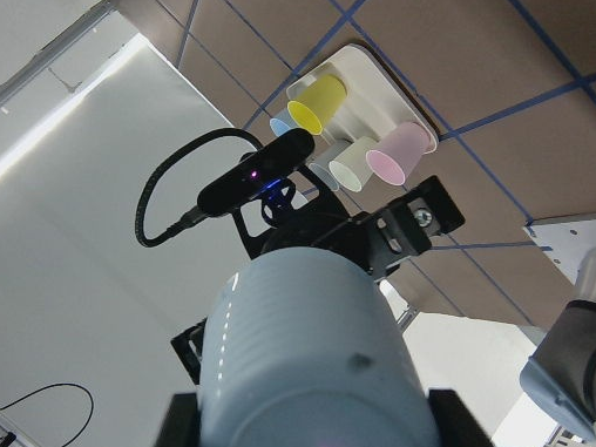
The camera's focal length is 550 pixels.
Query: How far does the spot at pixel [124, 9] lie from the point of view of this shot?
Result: I'd estimate 135 centimetres.
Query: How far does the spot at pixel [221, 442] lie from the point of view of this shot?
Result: I'd estimate 14 centimetres.
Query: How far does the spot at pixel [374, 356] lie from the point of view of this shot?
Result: I'd estimate 15 centimetres.
